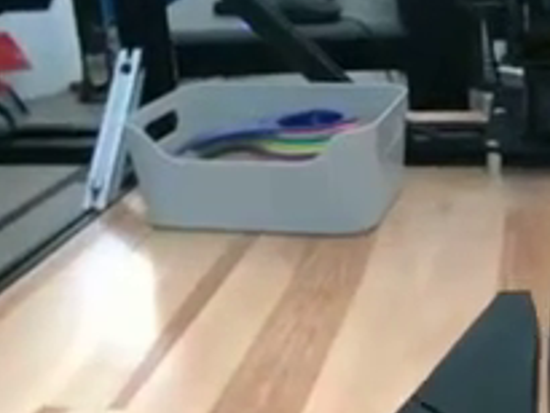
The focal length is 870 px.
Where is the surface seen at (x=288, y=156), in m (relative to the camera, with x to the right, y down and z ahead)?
(0.012, -0.035, 0.628)

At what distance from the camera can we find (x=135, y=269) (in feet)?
2.035

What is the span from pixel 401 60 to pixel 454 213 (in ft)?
1.607

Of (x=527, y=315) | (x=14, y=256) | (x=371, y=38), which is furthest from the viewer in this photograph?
(x=371, y=38)

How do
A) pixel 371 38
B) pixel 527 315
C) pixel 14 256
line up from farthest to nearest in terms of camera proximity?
pixel 371 38 > pixel 14 256 > pixel 527 315

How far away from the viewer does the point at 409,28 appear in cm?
109.0

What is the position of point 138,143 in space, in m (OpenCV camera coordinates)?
(-0.096, -0.047, 0.672)

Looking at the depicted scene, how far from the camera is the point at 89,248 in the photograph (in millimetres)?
668

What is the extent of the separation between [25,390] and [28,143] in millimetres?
437

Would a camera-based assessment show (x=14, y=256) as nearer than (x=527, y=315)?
No

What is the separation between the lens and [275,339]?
1.656ft

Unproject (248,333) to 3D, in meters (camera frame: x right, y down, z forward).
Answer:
(-0.013, 0.073, 0.516)

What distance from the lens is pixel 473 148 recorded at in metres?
0.753

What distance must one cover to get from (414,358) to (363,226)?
0.606ft

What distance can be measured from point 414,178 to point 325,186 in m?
0.143

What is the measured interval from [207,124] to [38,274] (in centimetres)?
20.4

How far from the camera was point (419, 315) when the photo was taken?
509mm

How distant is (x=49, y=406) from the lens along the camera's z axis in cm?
47.1

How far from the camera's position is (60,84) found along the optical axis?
4389 mm

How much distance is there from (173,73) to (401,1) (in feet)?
1.290

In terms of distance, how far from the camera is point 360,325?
0.508m
